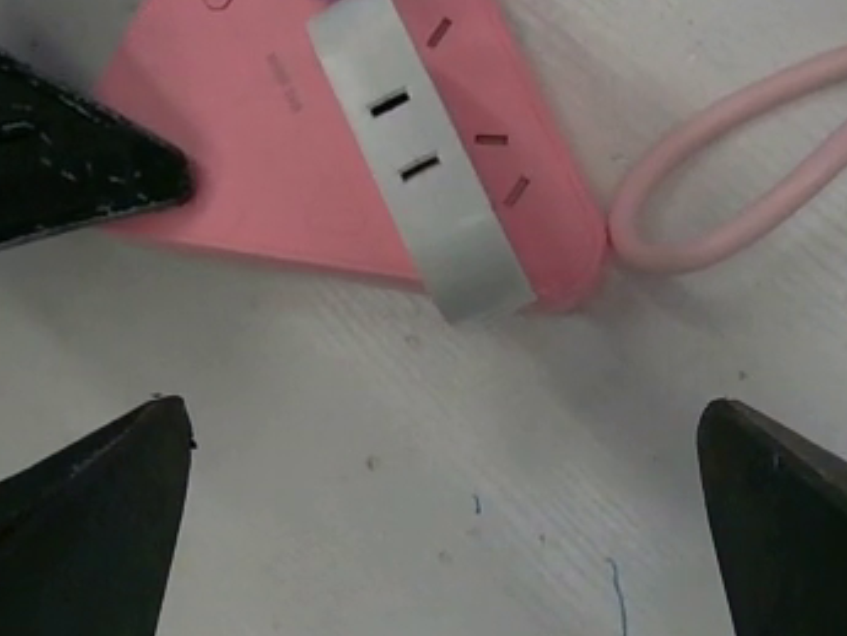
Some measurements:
Compared with the jaws, is the socket at pixel (217, 69) on the left or the right? That's left.
What forward advance puts the fingertips level with the socket at pixel (217, 69)? (Unit: centimetres) Looks like 10.7 centimetres.
